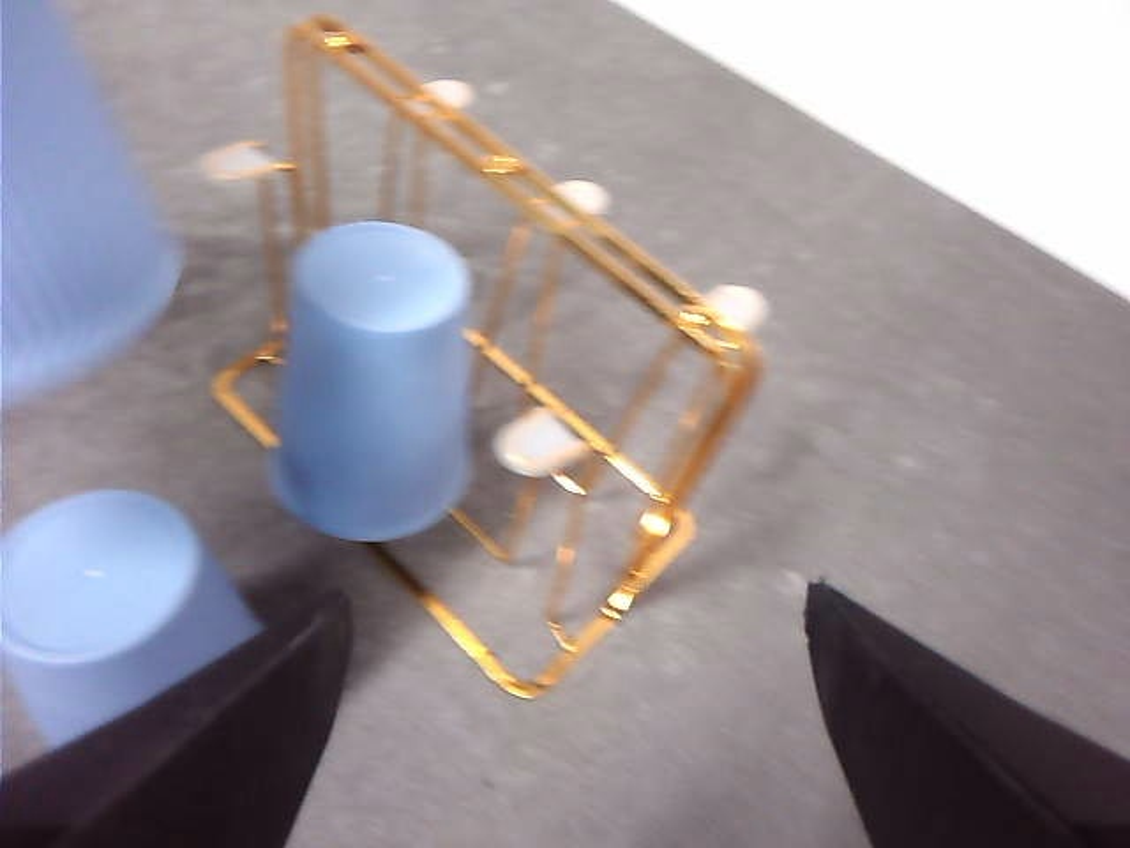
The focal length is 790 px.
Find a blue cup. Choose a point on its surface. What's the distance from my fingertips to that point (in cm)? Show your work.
Where the fingertips would meet: pixel (585, 612), depth ≈ 12.3 cm
Blue cup: pixel (371, 467), depth ≈ 29.6 cm
Ahead = object depth − fingertip depth = 29.6 − 12.3 = 17.3 cm
Right of the fingertips ≈ -7.8 cm
Down from the fingertips ≈ -1.3 cm
Total distance = √(ahead² + right² + down²) = √(17.3² + (-7.8)² + (-1.3)²) = 19.0 cm
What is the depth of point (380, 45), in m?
0.627
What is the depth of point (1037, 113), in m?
0.582
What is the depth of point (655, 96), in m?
0.657
